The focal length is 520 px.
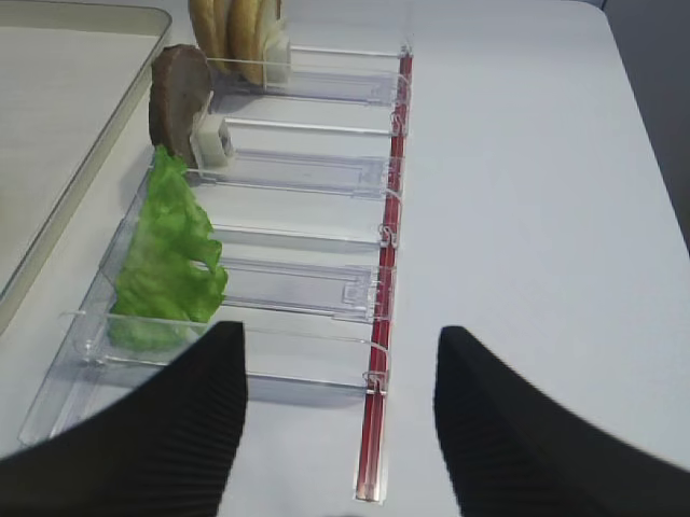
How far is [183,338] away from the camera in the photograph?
0.974 feet

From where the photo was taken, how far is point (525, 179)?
15.89 inches

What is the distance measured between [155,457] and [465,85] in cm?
45.9

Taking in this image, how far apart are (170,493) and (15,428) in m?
0.269

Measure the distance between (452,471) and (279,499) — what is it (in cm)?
18.7

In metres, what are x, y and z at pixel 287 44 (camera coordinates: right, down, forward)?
(-0.050, -0.163, 0.434)

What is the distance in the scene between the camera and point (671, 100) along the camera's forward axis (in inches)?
24.45

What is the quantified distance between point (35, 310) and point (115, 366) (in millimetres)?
72

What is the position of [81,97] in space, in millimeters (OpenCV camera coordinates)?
(-229, -125, 457)

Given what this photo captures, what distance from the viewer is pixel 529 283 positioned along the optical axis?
345mm

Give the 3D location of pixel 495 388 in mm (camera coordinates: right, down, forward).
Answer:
(25, 24, 88)

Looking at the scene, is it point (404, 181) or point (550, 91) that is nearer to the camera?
point (404, 181)

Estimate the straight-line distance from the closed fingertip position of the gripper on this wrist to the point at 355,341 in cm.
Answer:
19.9

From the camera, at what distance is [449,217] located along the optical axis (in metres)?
0.380

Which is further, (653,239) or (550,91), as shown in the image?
(550,91)

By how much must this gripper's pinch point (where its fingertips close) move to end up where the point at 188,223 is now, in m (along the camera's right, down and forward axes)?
(-0.080, -0.035, 0.144)

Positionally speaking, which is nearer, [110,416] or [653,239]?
[110,416]

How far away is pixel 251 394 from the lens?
298mm

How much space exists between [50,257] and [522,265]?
317 mm

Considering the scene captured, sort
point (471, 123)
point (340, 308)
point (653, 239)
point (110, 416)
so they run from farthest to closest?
point (471, 123) → point (653, 239) → point (340, 308) → point (110, 416)

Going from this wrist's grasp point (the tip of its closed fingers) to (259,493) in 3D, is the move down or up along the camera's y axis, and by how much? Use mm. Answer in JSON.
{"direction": "down", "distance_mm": 101}

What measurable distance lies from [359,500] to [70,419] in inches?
6.34

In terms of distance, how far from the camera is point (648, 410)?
0.294 metres

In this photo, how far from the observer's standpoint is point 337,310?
331 mm

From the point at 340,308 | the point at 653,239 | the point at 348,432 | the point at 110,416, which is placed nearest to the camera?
the point at 110,416

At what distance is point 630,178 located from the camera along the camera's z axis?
404mm

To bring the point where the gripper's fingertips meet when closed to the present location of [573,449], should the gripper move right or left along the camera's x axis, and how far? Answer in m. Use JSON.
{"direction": "right", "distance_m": 0.030}
